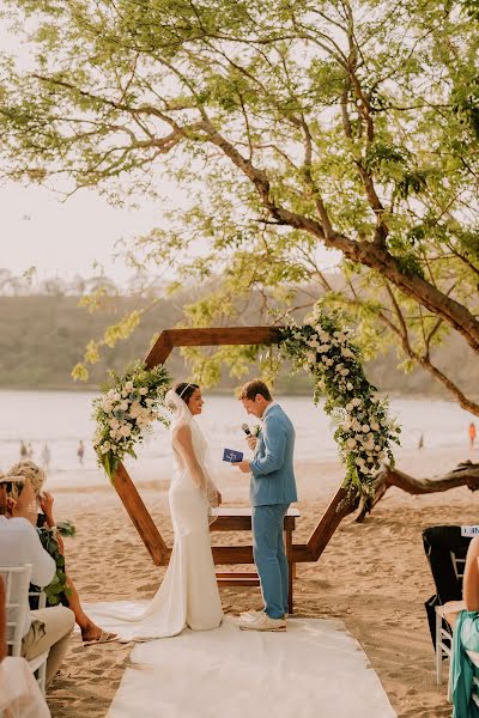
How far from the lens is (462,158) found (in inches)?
410

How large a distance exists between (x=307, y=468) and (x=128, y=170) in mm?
19462

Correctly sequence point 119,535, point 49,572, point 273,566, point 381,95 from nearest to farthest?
point 49,572
point 273,566
point 381,95
point 119,535

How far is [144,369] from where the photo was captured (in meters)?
8.19

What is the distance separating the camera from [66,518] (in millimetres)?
15242

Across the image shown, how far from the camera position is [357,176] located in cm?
1108

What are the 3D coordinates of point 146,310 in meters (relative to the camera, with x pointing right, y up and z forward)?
(-1.52, 0.79, 13.88)

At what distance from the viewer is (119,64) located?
1001cm

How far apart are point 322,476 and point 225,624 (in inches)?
769

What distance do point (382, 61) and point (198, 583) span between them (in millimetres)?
6499

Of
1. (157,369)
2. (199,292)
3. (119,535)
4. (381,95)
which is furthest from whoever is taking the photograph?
(199,292)

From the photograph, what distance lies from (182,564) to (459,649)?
2.86 meters

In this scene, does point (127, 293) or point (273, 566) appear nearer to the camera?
point (273, 566)

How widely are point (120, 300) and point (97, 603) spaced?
21.1 ft

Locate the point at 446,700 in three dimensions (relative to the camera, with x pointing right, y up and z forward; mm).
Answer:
(1274, -2109, 5227)

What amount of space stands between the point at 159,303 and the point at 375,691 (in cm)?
1060

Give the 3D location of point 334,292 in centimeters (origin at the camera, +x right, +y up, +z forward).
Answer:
(152, 106, 1354)

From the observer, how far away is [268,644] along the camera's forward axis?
21.0 feet

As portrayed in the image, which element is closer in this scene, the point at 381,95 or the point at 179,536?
the point at 179,536

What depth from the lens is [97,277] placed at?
13.8 meters

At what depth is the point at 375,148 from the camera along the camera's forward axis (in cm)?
943

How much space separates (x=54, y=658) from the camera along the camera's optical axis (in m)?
5.23

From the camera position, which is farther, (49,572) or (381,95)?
(381,95)
